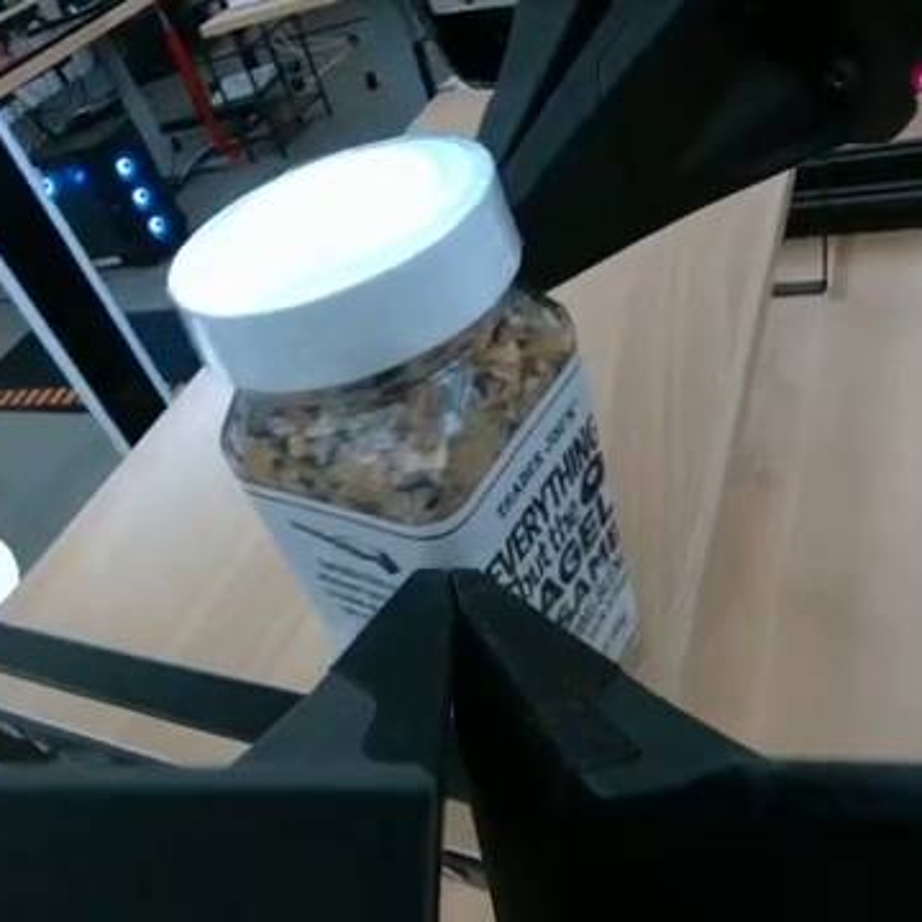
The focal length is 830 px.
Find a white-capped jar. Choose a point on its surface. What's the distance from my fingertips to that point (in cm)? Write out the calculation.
Where the fingertips would meet: at (458, 613), depth ≈ 11.0 cm
White-capped jar: at (408, 426), depth ≈ 10.9 cm
Ahead = object depth - fingertip depth = 10.9 - 11.0 = -0.1 cm
Right of the fingertips ≈ -0.7 cm
Down from the fingertips ≈ -2.5 cm
Distance = √(ahead² + right² + down²) = √((-0.1)² + (-0.7)² + (-2.5)²) = 2.6 cm
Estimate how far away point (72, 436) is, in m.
2.505
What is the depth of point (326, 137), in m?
3.752
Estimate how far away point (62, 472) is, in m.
2.371
